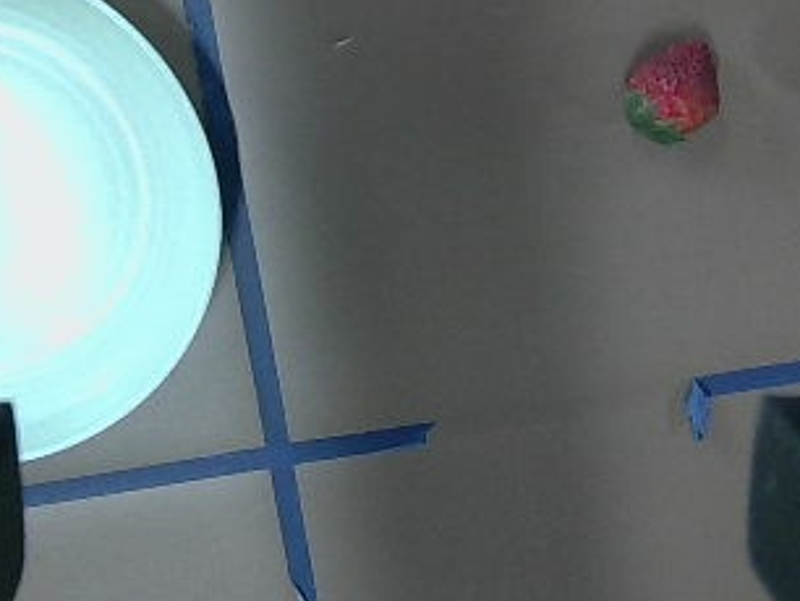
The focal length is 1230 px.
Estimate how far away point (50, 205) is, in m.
0.460
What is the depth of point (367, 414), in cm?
49.1
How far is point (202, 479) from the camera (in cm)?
49.8
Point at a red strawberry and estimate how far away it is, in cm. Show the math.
Position in the image: (673, 100)
Edge pixels: (671, 45), (671, 142)
Size in the image = 142 − 45 = 97 px
Physical size ≈ 3.6 cm
Depth = focal length × physical size ÷ size in the image = 1230 × 3.6 ÷ 97 = 45.6 cm
